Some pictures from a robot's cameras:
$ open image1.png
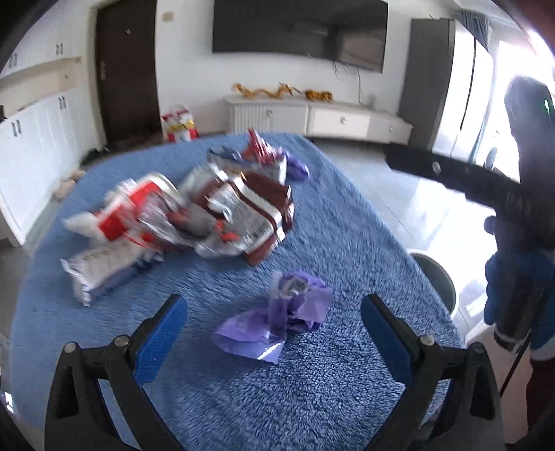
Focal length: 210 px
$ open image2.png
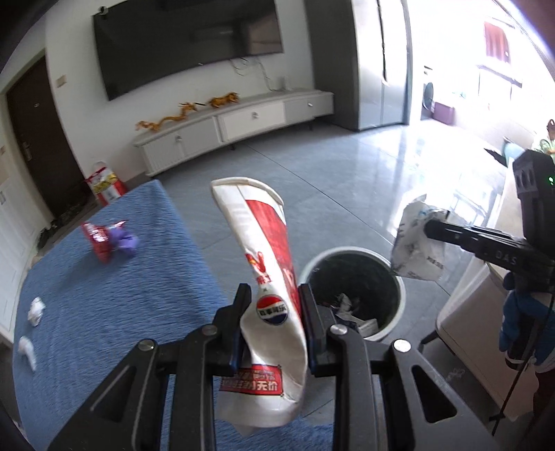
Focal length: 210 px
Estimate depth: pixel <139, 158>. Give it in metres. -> Approximately 1.45 meters.
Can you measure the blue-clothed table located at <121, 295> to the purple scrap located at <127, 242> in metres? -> Roughly 0.09 meters in a straight line.
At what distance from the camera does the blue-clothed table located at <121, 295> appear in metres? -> Close to 0.24 meters.
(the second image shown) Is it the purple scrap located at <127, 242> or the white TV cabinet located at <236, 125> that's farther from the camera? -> The white TV cabinet sits farther back.
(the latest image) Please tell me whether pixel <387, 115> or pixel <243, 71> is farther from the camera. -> Pixel <387, 115>, I'd say.
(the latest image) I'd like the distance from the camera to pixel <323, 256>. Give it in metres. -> That's 0.49 meters.
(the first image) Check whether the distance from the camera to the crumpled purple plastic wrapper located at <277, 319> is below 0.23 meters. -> Yes
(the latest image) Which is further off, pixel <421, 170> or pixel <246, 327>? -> Looks like pixel <421, 170>.
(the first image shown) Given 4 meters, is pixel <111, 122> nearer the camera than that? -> Yes
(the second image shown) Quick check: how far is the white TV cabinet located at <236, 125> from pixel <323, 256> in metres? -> I get 1.40 meters.
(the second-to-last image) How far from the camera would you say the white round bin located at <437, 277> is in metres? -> About 0.49 meters from the camera.
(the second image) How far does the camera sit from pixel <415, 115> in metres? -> Roughly 1.90 meters.
